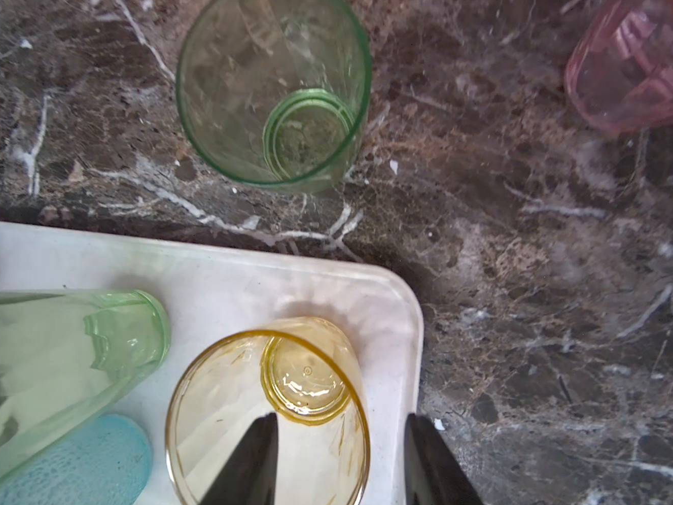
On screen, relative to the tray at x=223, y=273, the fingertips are lower.
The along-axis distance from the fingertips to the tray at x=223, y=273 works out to 13.3 cm.
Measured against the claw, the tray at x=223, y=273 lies left.
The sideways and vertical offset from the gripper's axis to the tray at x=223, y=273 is 7.8 cm to the left and 3.5 cm down.
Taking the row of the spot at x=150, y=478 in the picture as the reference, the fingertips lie above it.
